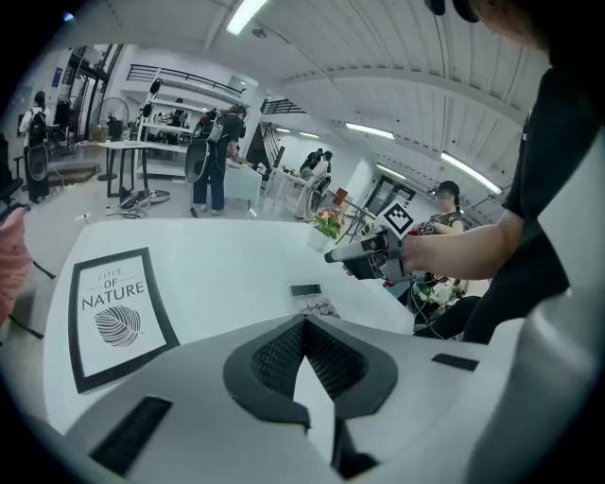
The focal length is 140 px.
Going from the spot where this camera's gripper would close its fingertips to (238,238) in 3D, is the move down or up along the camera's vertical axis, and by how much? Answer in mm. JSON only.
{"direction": "up", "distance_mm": 68}

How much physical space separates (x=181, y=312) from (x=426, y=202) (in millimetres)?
5956

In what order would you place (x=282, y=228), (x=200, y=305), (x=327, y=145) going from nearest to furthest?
(x=200, y=305) < (x=282, y=228) < (x=327, y=145)

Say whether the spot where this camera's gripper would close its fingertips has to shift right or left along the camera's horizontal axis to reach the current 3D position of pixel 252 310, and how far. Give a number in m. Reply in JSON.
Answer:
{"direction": "left", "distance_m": 0.096}

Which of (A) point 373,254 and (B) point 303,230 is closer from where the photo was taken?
(A) point 373,254

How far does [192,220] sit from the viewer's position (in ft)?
1.128

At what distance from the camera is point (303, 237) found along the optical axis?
559mm

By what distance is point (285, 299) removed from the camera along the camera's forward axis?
0.287 m

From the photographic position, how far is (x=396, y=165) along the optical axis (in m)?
4.099

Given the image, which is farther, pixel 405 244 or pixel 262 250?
pixel 262 250

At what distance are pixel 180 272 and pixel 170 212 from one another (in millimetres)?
2015

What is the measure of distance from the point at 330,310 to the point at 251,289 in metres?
0.161

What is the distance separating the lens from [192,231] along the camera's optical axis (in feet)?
1.027

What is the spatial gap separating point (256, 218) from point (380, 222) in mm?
2328

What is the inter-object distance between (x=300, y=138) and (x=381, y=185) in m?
3.637

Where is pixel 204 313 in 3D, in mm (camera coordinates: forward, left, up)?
(186, 153, -109)

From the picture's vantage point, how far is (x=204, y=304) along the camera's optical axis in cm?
19.7

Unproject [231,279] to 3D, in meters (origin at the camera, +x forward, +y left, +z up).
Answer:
(0.265, 0.143, -0.071)

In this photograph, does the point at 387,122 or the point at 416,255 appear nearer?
the point at 416,255

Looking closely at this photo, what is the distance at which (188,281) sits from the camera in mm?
213

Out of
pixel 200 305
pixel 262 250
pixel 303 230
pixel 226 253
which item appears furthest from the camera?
pixel 303 230

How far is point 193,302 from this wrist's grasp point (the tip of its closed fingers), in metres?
0.204

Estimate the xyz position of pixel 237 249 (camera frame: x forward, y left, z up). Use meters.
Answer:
(0.345, 0.164, -0.013)

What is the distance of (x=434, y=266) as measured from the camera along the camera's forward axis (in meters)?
0.245

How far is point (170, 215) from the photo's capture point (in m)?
1.428

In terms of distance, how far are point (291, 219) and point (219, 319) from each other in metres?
2.914

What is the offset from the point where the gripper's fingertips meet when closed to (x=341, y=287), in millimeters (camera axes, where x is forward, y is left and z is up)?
(288, -107, -74)
